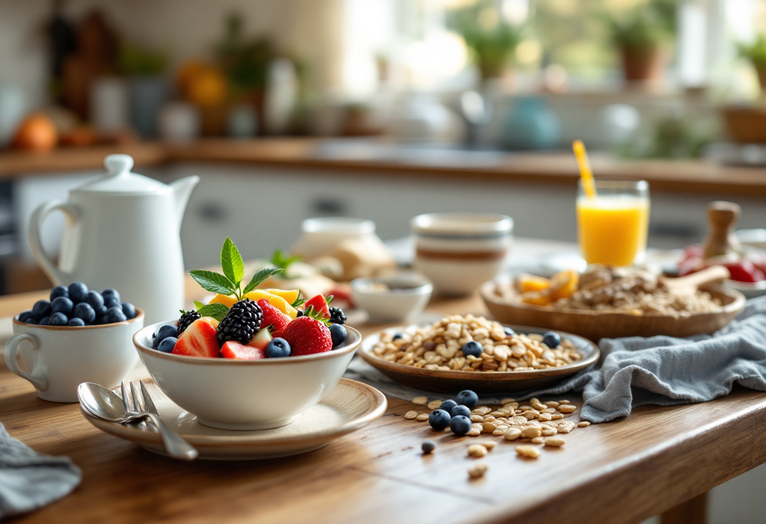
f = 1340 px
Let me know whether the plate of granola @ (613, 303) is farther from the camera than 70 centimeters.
yes
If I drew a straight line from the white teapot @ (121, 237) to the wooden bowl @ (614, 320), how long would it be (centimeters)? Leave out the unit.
46
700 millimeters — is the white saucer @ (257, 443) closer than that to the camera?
no
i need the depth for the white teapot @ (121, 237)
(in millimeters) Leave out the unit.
1199
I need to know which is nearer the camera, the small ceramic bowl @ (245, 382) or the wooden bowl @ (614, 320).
small ceramic bowl
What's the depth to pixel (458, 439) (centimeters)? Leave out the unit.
101
